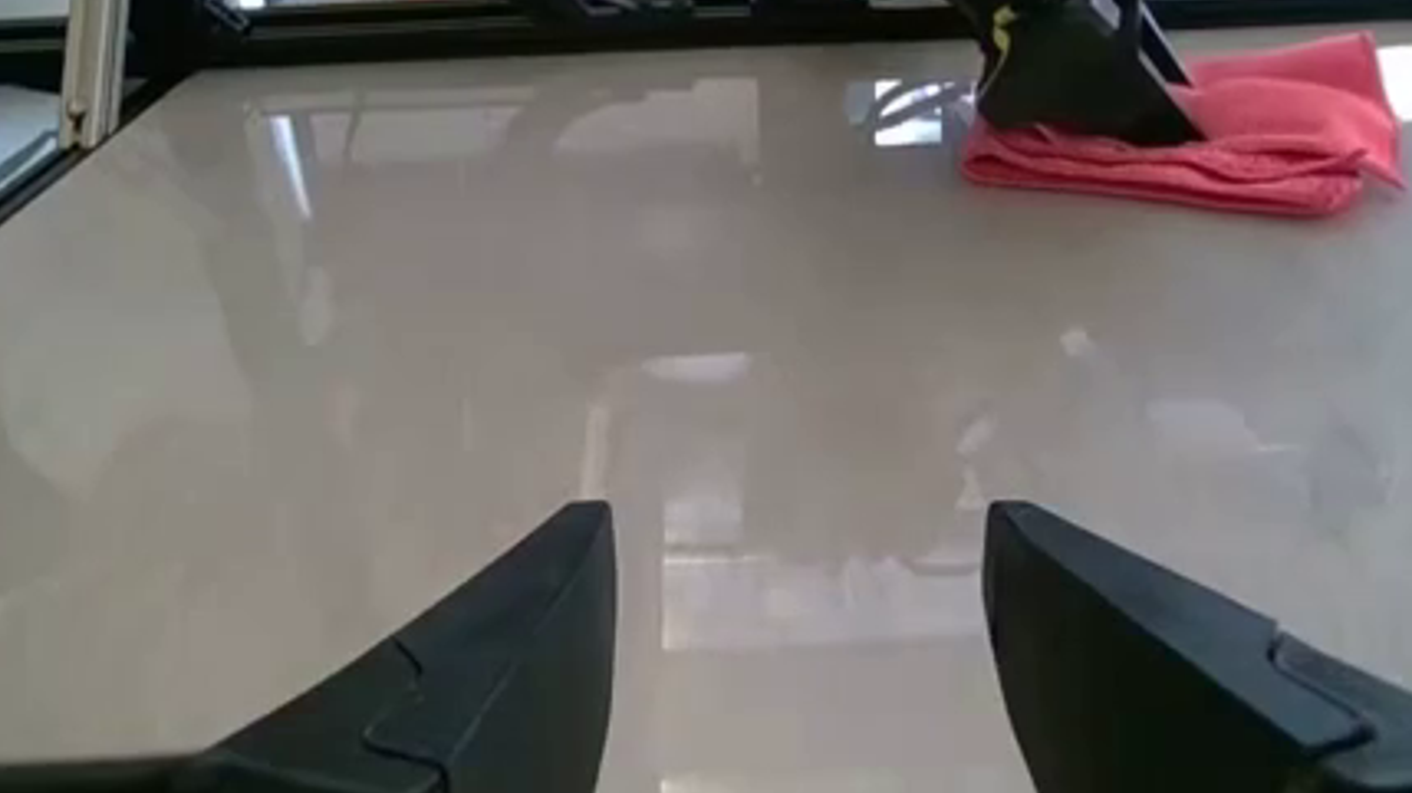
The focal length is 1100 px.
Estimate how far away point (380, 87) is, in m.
0.565
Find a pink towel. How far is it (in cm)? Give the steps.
Location: (1288, 106)
Edges: (1004, 184), (1389, 115)
Size in pixels = √((1389 - 1004)² + (184 - 115)²) = 391 px
True size ≈ 15.4 cm
Depth = focal length · true size / size in pixels = 1100 · 15.4 / 391 = 43.3 cm
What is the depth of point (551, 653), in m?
0.079
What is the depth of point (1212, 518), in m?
0.270
